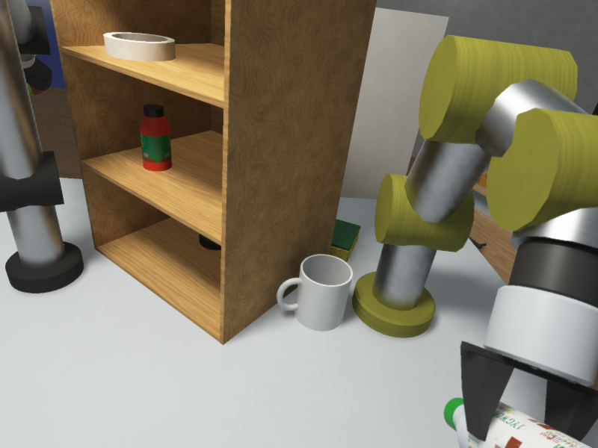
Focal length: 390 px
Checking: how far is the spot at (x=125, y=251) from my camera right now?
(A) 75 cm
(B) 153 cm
(A)
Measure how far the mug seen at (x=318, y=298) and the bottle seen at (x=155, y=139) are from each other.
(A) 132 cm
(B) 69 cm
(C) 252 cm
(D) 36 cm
(D)
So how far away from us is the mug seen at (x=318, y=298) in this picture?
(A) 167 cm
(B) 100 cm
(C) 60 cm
(C)
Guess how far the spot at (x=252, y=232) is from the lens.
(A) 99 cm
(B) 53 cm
(B)
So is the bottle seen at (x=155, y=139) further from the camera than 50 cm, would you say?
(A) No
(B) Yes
(B)
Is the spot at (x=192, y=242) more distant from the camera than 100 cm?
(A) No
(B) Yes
(A)
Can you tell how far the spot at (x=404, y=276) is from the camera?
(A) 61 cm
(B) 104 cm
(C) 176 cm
(A)
